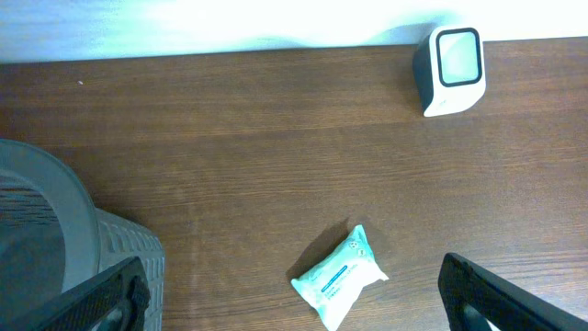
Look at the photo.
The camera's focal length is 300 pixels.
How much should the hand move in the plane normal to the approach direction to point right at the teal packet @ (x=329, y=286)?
right 47 millimeters, down 261 millimeters
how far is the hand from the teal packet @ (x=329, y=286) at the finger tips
351 millimeters
